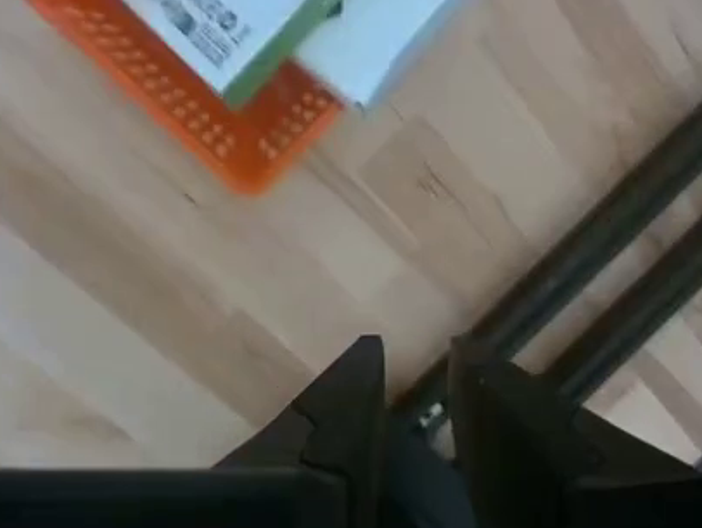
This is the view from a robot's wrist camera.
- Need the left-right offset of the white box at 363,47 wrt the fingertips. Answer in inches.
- Roughly 0.4 in left for the white box at 363,47.
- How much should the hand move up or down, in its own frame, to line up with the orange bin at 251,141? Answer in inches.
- In the gripper's own frame, the vertical correction needed to align with the orange bin at 251,141 is 0.9 in up.
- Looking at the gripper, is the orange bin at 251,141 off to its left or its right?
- Going by the photo, left.
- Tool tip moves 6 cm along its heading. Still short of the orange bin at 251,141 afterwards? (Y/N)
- Y
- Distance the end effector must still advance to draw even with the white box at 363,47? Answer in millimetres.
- Looks like 117 mm.
